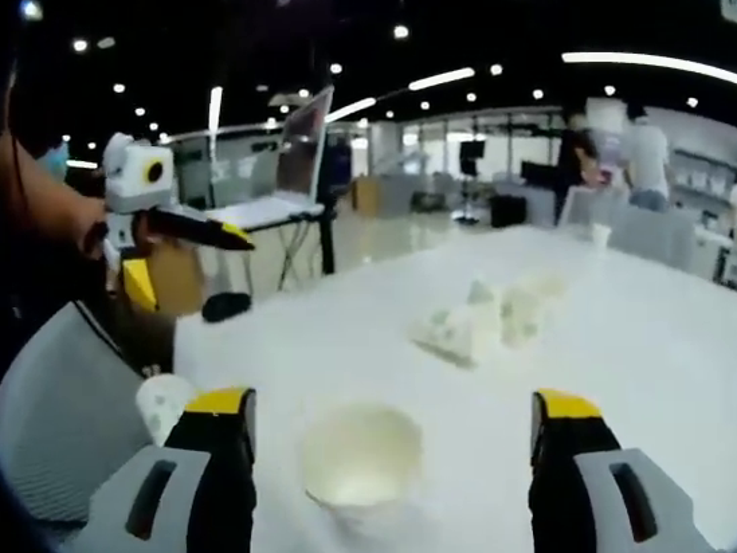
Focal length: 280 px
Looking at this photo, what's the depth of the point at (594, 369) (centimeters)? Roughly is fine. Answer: 27
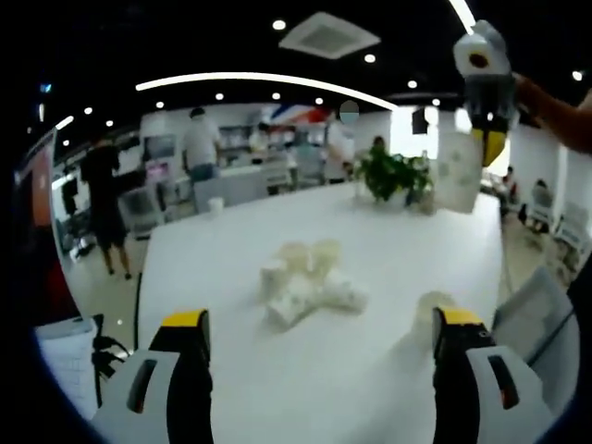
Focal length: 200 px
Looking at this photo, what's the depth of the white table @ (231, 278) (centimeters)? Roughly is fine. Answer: 46
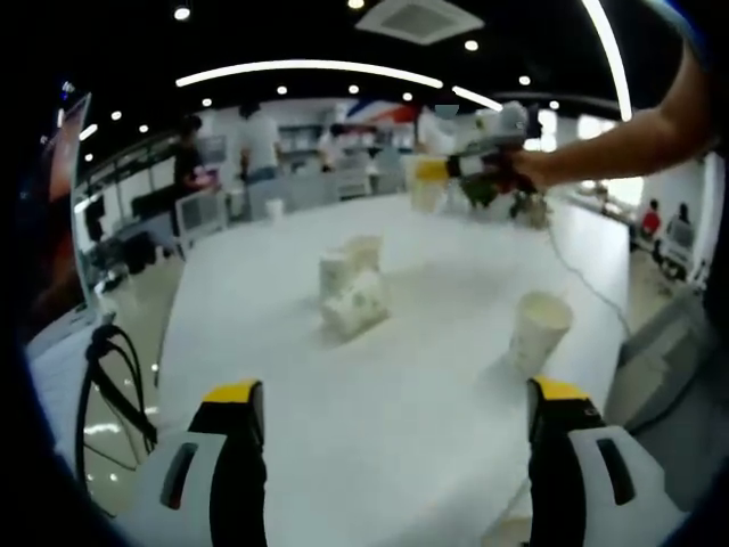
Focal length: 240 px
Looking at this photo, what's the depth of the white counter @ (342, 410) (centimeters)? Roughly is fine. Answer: 23
